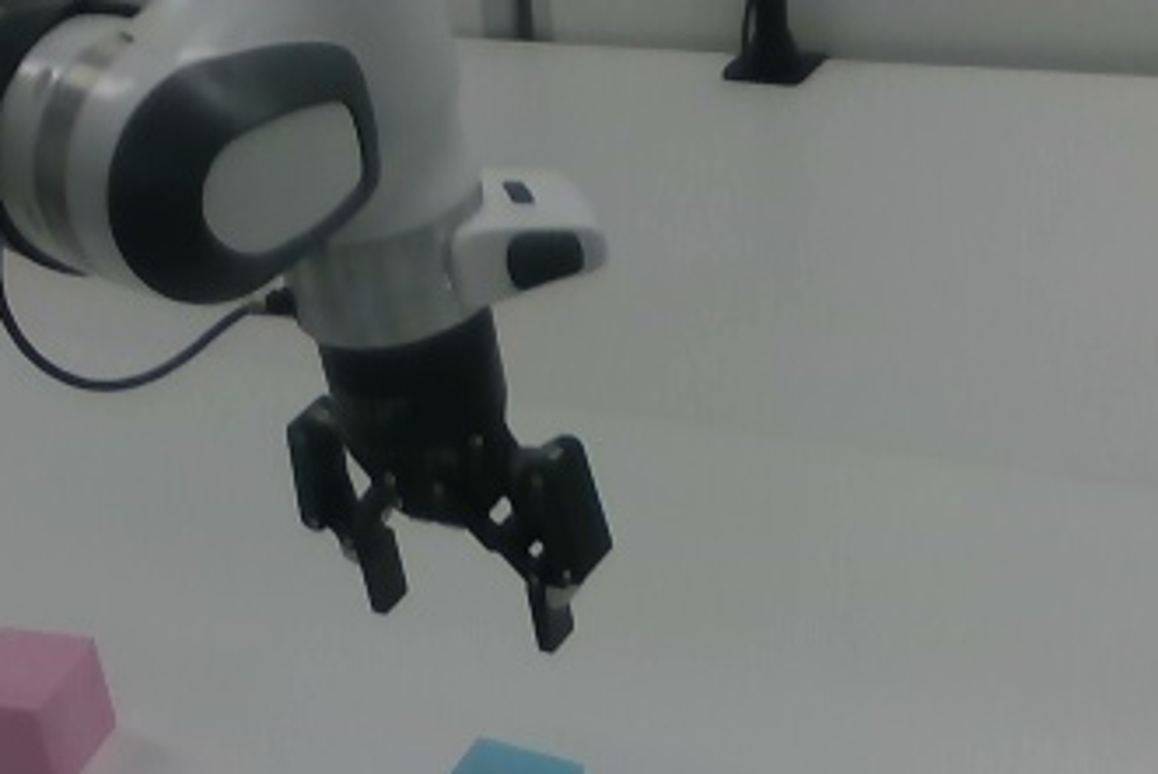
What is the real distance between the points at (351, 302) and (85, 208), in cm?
13.0
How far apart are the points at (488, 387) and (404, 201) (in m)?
0.10
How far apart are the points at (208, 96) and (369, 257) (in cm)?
11.3
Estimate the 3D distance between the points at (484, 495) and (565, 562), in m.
0.04
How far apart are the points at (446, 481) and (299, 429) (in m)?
0.08
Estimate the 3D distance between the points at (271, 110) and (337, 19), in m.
0.05
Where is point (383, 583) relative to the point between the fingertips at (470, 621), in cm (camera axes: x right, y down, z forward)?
-4.0, -1.7, 1.2
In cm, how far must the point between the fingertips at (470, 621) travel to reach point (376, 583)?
4.7
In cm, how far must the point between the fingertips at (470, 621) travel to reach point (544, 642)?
4.9
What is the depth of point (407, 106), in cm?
79.5
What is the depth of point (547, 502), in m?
0.88
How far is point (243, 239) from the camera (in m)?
0.75
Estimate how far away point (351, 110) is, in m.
0.76
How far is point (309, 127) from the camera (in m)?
0.75
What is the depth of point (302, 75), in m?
0.75
